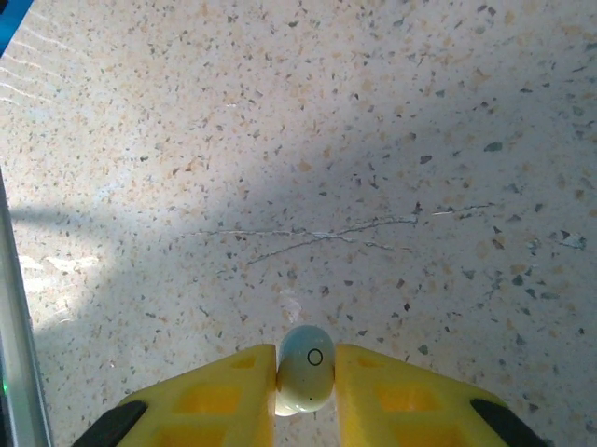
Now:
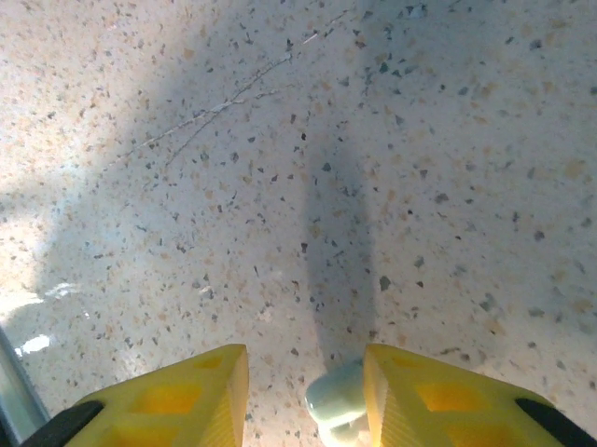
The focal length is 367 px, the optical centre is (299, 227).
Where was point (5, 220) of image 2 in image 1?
[67, 234]
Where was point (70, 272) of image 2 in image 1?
[117, 315]
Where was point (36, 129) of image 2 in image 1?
[124, 165]
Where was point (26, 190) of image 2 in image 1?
[97, 217]
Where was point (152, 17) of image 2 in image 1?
[276, 114]
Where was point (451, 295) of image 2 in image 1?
out of view
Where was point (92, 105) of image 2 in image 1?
[188, 169]
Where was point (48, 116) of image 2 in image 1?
[140, 159]
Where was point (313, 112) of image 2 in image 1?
[425, 288]
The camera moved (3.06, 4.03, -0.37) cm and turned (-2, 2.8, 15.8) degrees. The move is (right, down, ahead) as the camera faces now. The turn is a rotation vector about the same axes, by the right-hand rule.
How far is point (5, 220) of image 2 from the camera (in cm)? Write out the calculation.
Same point in image 1: (67, 234)
Lens distortion: small
With the camera's turn undone = (67, 234) rotated by (2, -2.8, -15.8) degrees = (51, 289)
Parallax in y = 289 - 220 = 69 px
Pixels from centre = 289 - 227 = 62 px
Depth = (focal length × move down - pixels from centre × move ahead) / parallax = (367 × 4.03 - 62 × (-0.37)) / 69 = (1479.01 - (-22.94)) / 69 = 1501.95 / 69 = 21.8 cm
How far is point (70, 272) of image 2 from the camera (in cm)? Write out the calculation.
Same point in image 1: (117, 315)
Lens distortion: small
With the camera's turn undone = (117, 315) rotated by (2, -2.8, -15.8) degrees = (126, 353)
Parallax in y = 353 - 272 = 81 px
Pixels from centre = 353 - 227 = 126 px
Depth = (focal length × move down - pixels from centre × move ahead) / parallax = (367 × 4.03 - 126 × (-0.37)) / 81 = (1479.01 - (-46.62)) / 81 = 1525.63 / 81 = 18.8 cm
